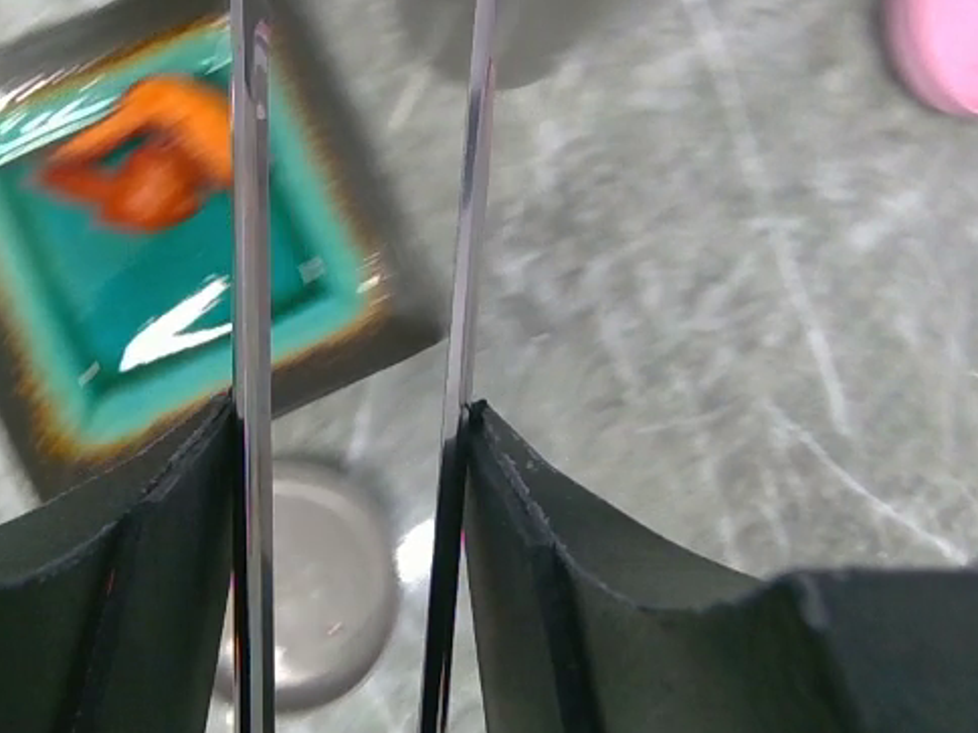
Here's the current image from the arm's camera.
How long is a straight line from the fingertips to the square plate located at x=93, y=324 (inches)? Round it.
10 inches

Is the shallow grey lid rightward of where the gripper currently is?
no

